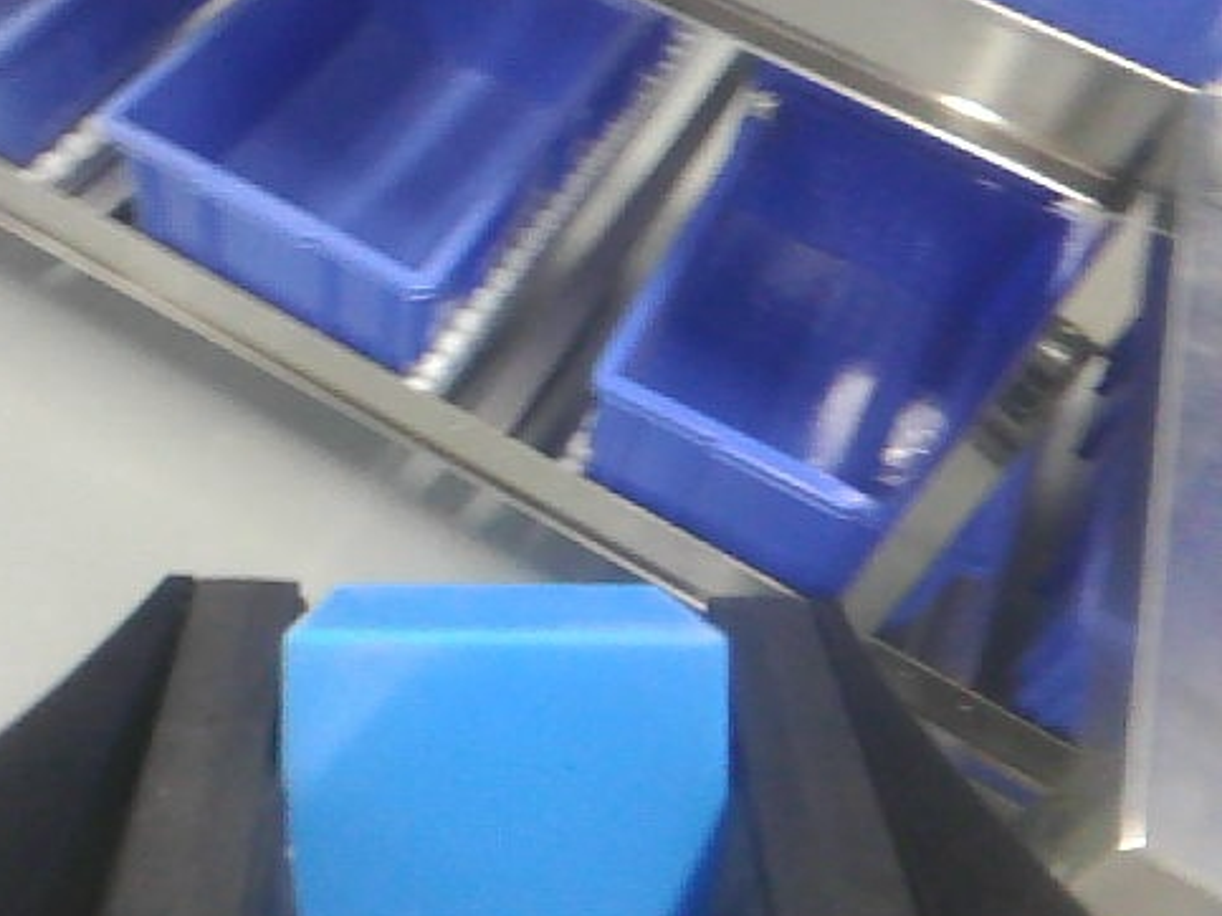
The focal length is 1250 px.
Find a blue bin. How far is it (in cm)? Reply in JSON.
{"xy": [340, 148], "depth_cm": 132.1}
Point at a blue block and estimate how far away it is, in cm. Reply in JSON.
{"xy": [504, 755], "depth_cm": 9.5}
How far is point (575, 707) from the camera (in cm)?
9.5
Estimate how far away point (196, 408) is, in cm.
112.6
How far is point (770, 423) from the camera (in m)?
1.332
